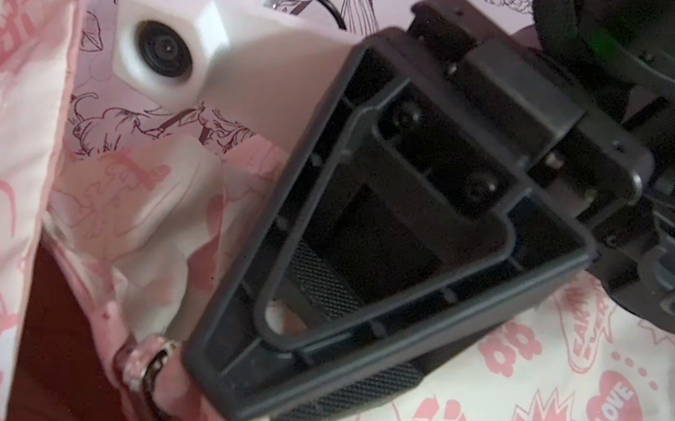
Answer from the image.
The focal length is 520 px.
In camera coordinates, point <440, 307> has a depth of 10.7 cm.
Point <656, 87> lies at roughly 14.5 cm from the camera.
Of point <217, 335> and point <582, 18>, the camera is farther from point <582, 18>.
